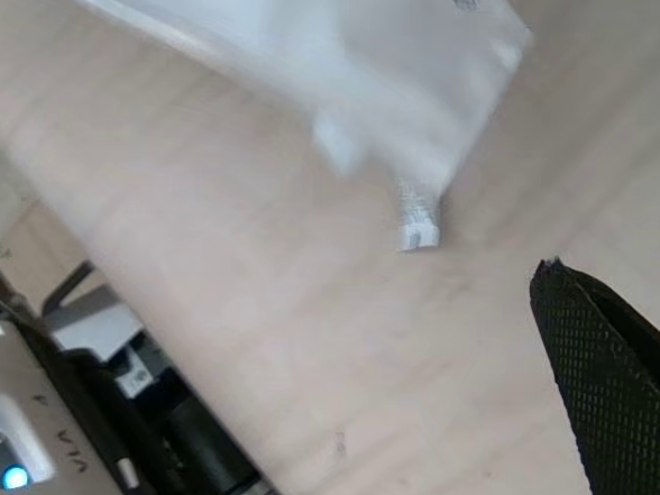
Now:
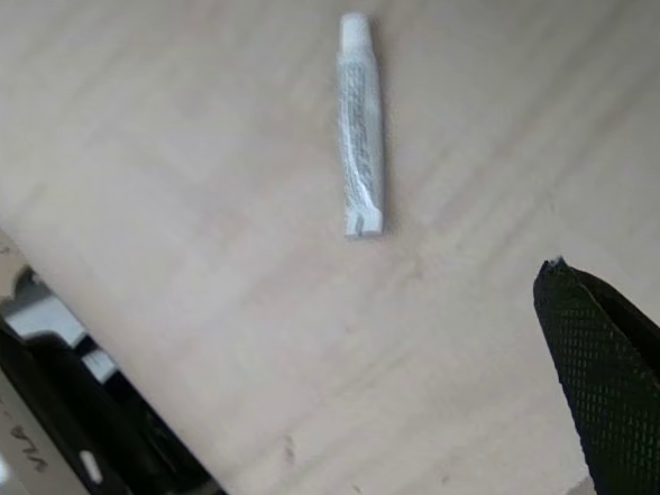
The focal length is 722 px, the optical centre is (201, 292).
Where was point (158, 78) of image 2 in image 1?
[233, 105]
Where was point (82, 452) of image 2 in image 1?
[121, 460]
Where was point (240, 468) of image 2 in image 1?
[292, 461]
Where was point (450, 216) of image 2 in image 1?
[497, 236]
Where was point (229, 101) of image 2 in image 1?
[298, 128]
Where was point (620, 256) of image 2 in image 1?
[650, 276]
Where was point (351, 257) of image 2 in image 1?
[405, 270]
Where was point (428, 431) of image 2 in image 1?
[470, 430]
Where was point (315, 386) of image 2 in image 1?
[367, 386]
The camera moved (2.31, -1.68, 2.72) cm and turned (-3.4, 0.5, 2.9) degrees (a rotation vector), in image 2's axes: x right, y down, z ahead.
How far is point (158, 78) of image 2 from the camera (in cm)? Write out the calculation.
Match in image 1: (233, 105)
Lens distortion: small
Without the rotation = (233, 105) rotated by (3.4, -0.5, -2.9) degrees = (216, 57)
Parallax in x = 216 - 158 = 58 px
Pixels from centre = 216 - 201 = 15 px
Depth = (focal length × move right - pixels from centre × move ahead) / parallax = (722 × 2.31 - 15 × 2.72) / 58 = (1667.82 - 40.8) / 58 = 1627.02 / 58 = 28.1 cm
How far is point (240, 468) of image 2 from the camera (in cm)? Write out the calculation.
Match in image 1: (292, 461)
Lens distortion: small
Without the rotation = (292, 461) rotated by (3.4, -0.5, -2.9) degrees = (292, 412)
Parallax in y = 412 - 468 = -56 px
Pixels from centre = 412 - 292 = 120 px
Depth = (focal length × move down - pixels from centre × move ahead) / parallax = (722 × (-1.68) - 120 × 2.72) / (-56) = (-1212.96 - 326.4) / (-56) = -1539.36 / (-56) = 27.5 cm
